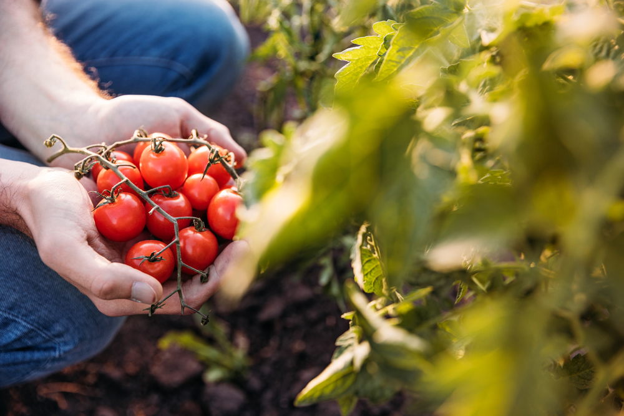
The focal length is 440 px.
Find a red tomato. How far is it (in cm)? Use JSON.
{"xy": [120, 217], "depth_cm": 27.7}
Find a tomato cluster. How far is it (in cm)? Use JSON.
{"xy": [173, 201], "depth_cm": 29.9}
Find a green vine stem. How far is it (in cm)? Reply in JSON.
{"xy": [143, 194], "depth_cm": 28.1}
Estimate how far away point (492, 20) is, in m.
0.15
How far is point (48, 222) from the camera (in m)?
0.26
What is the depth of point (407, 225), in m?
0.11
